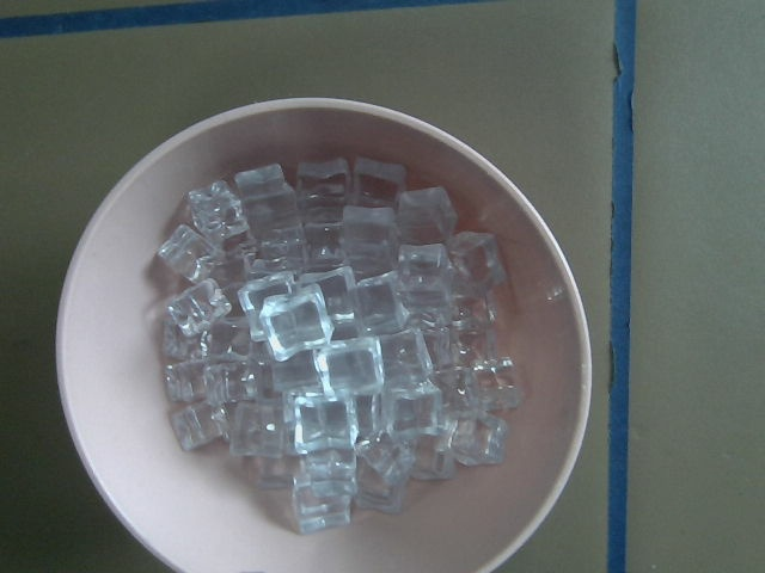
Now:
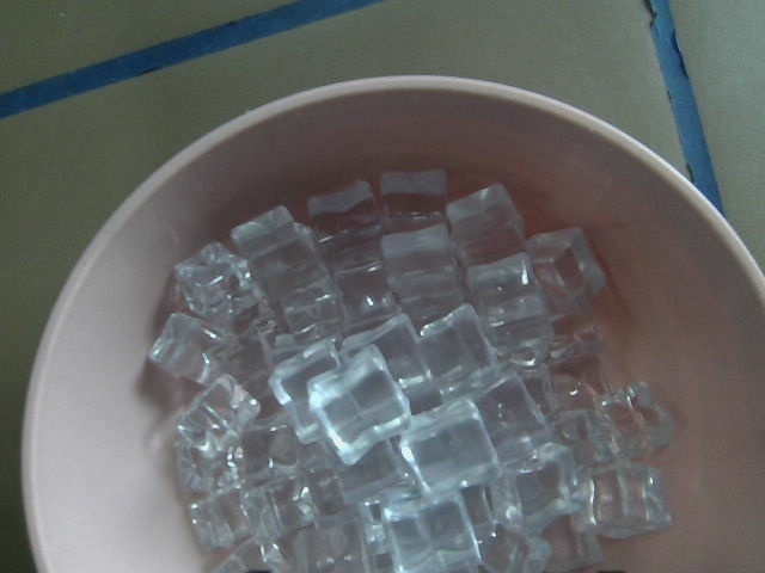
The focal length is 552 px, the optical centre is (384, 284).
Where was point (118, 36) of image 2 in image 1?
out of view
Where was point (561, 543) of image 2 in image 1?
[426, 458]
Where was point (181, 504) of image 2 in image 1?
[160, 363]
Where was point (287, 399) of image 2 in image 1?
[251, 307]
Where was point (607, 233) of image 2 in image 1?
[509, 244]
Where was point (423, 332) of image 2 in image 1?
[359, 283]
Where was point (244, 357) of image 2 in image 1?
[228, 269]
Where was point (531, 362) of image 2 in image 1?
[433, 324]
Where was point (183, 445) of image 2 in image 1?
[170, 322]
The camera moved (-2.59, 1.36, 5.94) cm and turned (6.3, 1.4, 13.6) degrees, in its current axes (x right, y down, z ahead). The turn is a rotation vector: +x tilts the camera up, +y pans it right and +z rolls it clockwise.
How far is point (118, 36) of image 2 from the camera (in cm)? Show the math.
Same point in image 1: out of view, so can't triangulate
Estimated depth ≈ 23.4 cm
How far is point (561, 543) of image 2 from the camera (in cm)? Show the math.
Same point in image 1: (426, 458)
Lens distortion: small
Corrected for the turn = (426, 458) rotated by (-6.3, -1.4, -13.6) degrees = (463, 512)
Parallax in x = 463 - 561 = -98 px
Pixels from centre = 463 - 384 = 79 px
Depth = (focal length · move right - pixels from centre · move ahead) / parallax = (552 · (-2.59) - 79 · 5.94) / (-98) = (-1429.68 - 469.26) / (-98) = -1898.94 / (-98) = 19.4 cm
